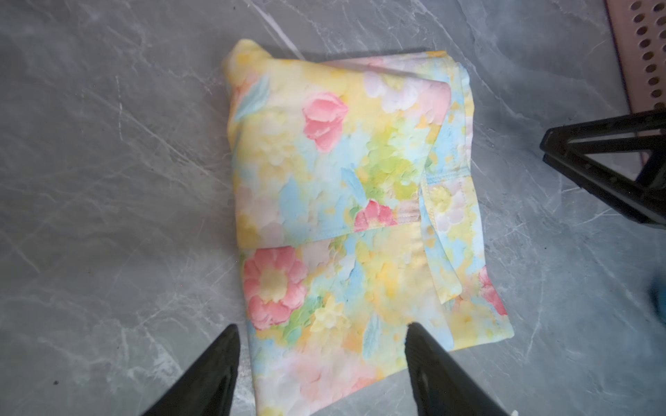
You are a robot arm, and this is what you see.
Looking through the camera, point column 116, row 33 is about 15.5cm away.
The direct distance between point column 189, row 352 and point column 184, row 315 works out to 2.3cm.
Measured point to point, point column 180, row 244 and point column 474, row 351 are 26.9cm apart.
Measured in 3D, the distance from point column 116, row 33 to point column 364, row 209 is 20.2cm.
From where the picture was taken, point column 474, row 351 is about 22.1cm away.
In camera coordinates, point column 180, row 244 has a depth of 15.9cm.
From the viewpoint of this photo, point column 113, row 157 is 15.1cm away.
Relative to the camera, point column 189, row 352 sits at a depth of 15.7cm.
